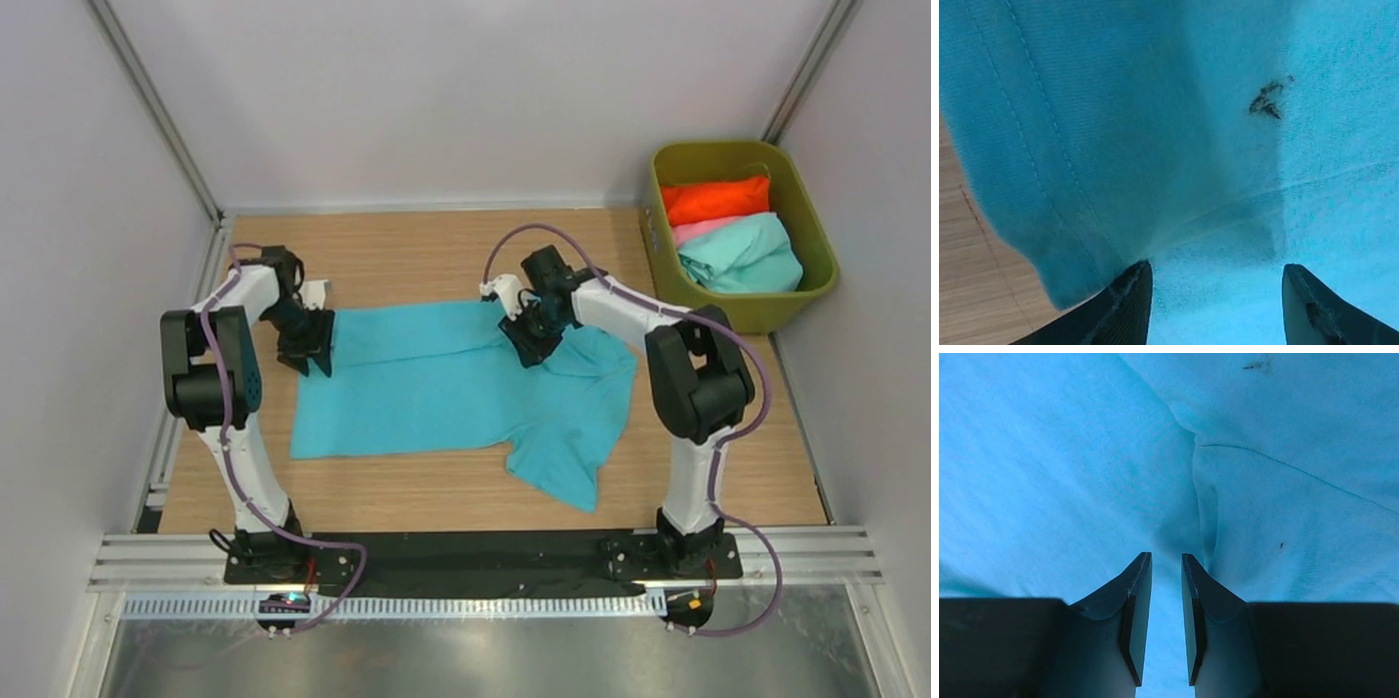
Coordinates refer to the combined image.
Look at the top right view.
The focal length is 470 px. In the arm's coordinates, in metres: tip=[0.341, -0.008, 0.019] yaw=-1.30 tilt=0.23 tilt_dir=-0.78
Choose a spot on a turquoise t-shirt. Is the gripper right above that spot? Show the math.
Turquoise t-shirt: at (1385, 161)
Going straight down, the gripper lands at: (1216, 254)
Gap right in the picture ≈ 0.051 m
Gap up in the picture ≈ 0.033 m
Picture right, in the arm's axes = (cos(yaw), sin(yaw)) = (cos(-1.30), sin(-1.30)) = (0.267, -0.964)
Picture up, in the arm's axes = (-sin(yaw), cos(yaw)) = (0.964, 0.267)
Move = gap right × picture right + gap up × picture up = 0.051 × (0.267, -0.964) + 0.033 × (0.964, 0.267) = (0.045, -0.040) m
Target = tip + move = (0.341, -0.008) + (0.045, -0.040) = (0.386, -0.048) m
Distance to move = √(0.045² + (-0.040)²) = 0.060 m
Lined up (within 0.02 m)? 0.060 ≥ 0.02, so no
